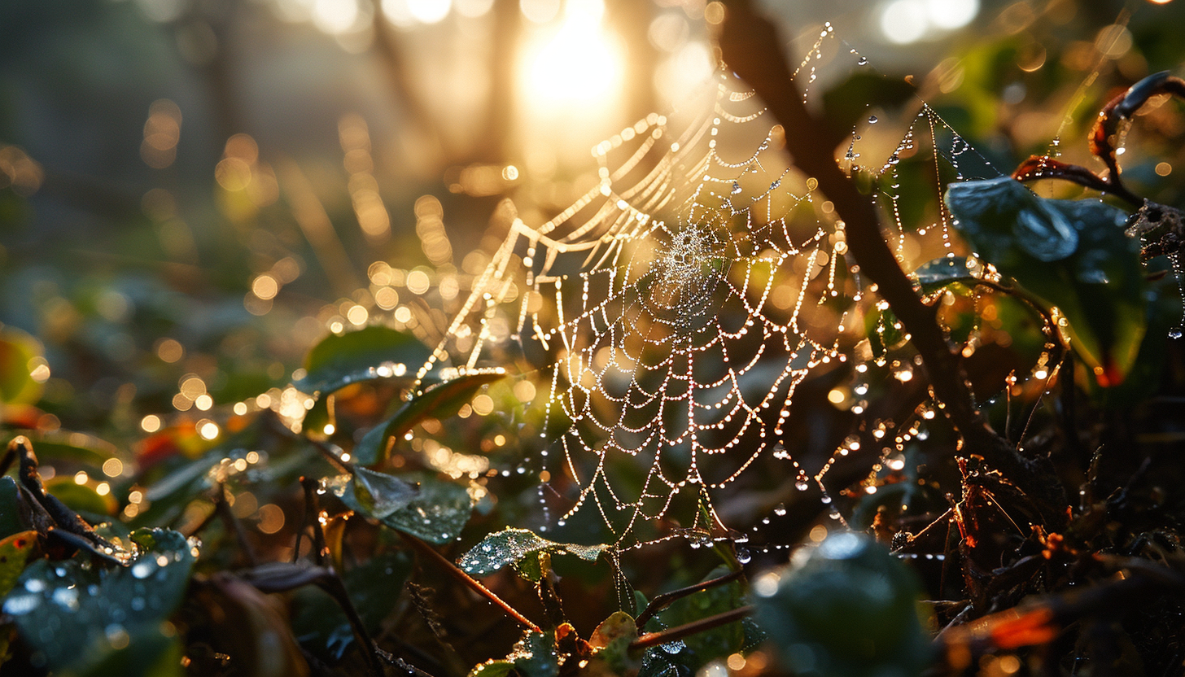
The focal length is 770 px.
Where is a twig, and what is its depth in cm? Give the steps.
Position in the image: (467, 580)
Endpoints: (400, 532), (542, 631)
Size in pixels = sqrt((542 - 400)^2 + (631 - 532)^2) = 173 px
Actual size: about 5.5 cm
Depth = focal length * actual size / size in pixels = 770 * 5.5 / 173 = 24.5 cm
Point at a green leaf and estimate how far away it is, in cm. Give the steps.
Position in the image: (1064, 264)
Endpoints: (967, 181), (1140, 338)
Size in pixels = sqrt((1140 - 967)^2 + (338 - 181)^2) = 234 px
Actual size: about 5.9 cm
Depth = focal length * actual size / size in pixels = 770 * 5.9 / 234 = 19.4 cm
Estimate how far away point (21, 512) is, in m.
0.23
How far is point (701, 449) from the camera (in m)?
0.34
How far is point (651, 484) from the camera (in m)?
0.33
